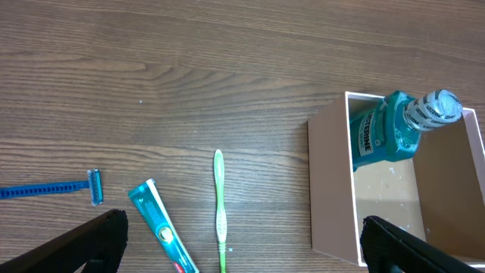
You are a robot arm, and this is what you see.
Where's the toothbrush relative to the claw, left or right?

left

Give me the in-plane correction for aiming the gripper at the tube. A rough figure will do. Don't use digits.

ninety-seven millimetres to the left, one hundred fifty-one millimetres down

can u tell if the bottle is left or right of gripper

right

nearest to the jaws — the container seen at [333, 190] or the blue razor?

the container

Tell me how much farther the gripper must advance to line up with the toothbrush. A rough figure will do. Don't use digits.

one hundred sixty-seven millimetres

